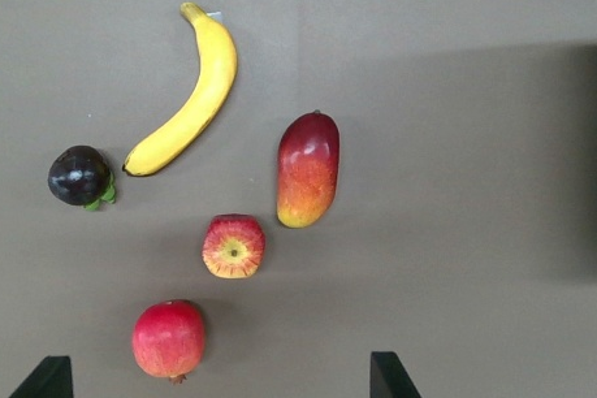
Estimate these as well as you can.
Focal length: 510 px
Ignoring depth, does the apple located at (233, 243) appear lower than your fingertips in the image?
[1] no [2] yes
[1] no
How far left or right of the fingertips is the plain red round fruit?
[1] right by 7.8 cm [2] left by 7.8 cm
[2] left by 7.8 cm
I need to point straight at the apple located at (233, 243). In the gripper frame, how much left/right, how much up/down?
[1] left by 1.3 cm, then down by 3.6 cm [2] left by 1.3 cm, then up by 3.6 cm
[1] left by 1.3 cm, then down by 3.6 cm
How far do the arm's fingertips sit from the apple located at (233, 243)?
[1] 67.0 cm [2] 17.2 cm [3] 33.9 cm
[3] 33.9 cm
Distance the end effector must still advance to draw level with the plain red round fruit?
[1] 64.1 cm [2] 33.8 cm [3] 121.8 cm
[2] 33.8 cm
